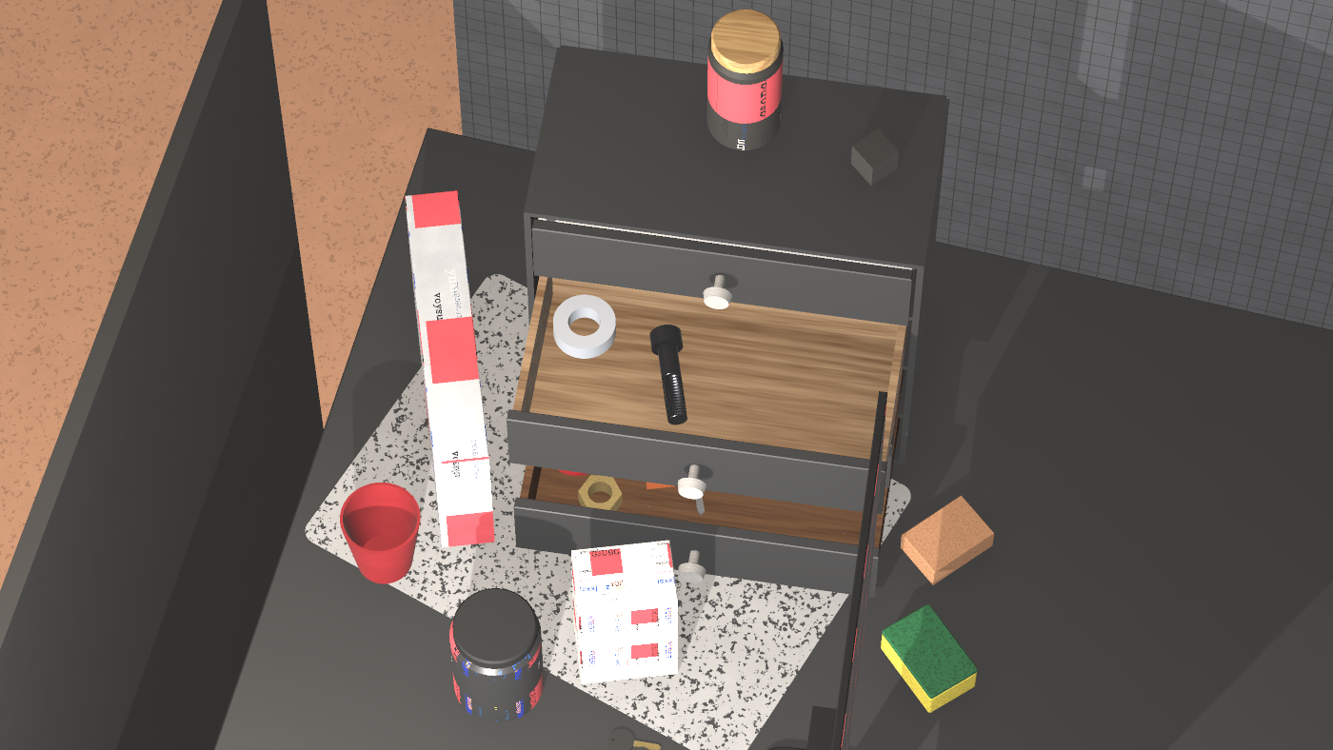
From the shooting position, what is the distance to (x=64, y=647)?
4.510 metres

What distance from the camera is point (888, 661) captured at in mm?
4534

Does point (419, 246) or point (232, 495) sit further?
point (232, 495)

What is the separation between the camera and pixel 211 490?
5.002 meters

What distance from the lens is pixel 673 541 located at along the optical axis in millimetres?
4520

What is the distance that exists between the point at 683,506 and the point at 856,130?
464mm

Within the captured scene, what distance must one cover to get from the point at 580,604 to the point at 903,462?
0.433 m

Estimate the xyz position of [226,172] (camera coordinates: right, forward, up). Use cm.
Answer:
(-45.6, 473.0, 21.0)

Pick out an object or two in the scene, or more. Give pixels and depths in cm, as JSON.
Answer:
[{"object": "box", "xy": [946, 540], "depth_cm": 456.9}, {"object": "sponge", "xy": [928, 658], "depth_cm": 449.3}]

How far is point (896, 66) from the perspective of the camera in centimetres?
476.8

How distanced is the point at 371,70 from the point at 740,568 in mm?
1515

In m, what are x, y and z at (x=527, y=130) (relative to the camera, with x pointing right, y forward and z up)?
(-0.154, 5.068, 0.271)

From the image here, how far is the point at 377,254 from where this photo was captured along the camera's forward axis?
573.5cm

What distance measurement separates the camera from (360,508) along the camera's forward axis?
4547 mm

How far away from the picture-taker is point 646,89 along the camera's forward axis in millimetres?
4400

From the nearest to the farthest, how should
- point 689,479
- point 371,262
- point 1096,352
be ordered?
point 689,479
point 1096,352
point 371,262

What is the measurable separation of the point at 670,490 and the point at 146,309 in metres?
0.558

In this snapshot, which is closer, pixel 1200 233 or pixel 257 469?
pixel 1200 233
